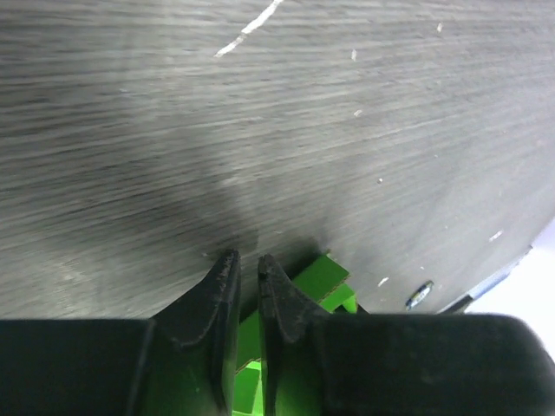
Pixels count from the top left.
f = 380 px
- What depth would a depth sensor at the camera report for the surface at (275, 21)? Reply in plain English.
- About 9.6 cm.
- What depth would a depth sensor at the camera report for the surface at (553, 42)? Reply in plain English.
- About 20.9 cm.
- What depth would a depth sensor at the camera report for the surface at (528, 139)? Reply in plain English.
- About 29.2 cm.
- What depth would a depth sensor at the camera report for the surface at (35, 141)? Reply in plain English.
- About 7.7 cm.
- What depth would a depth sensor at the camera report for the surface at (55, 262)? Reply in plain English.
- About 9.9 cm.
